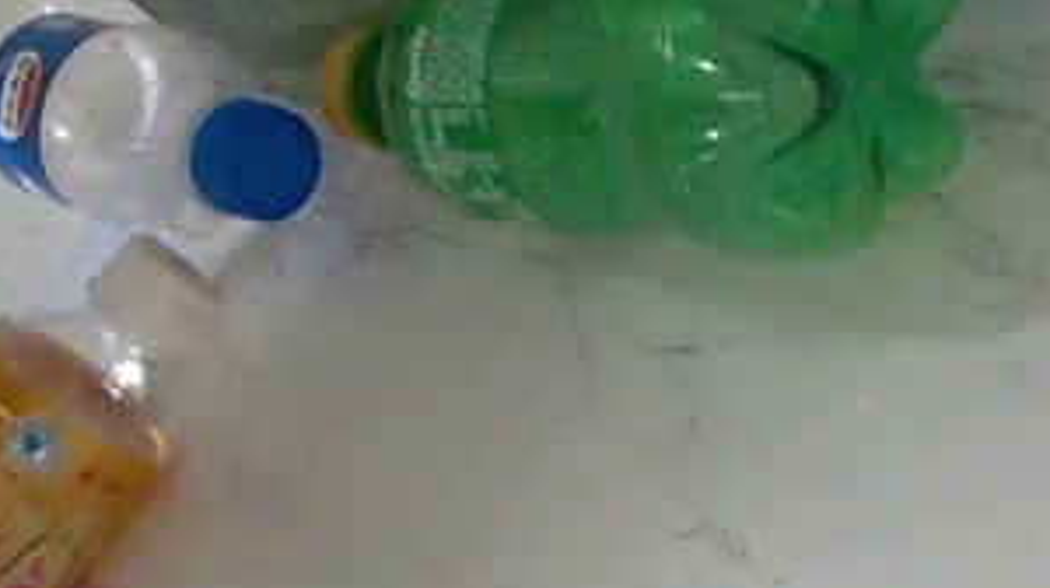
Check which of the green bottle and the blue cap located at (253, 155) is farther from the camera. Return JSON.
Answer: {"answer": "blue cap"}
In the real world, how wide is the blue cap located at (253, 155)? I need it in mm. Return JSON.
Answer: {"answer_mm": 32}
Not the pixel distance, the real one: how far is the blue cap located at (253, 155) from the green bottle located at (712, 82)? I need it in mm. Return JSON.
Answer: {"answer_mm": 149}
